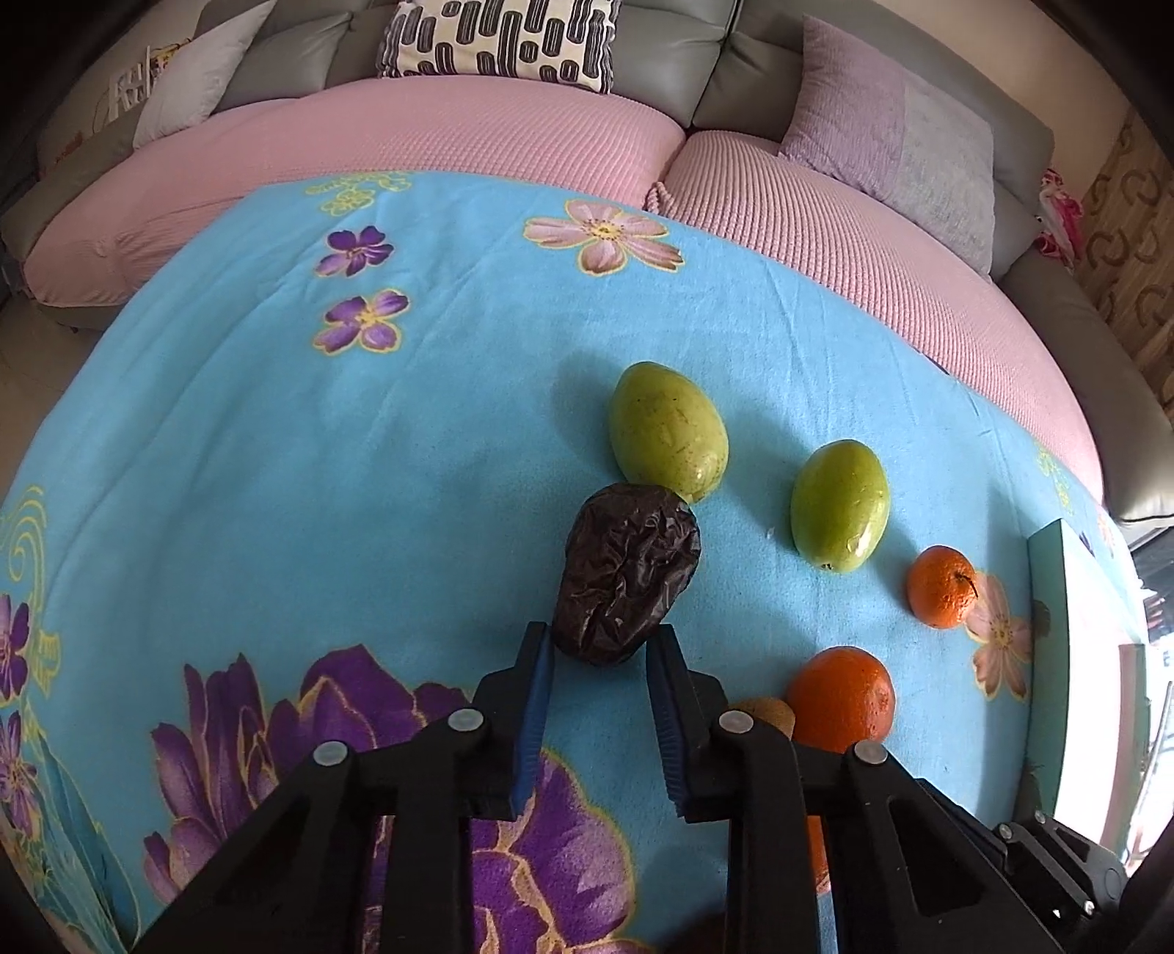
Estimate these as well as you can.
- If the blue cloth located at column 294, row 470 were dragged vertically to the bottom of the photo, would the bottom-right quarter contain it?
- No
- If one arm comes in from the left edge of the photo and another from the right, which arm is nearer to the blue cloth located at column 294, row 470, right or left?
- Left
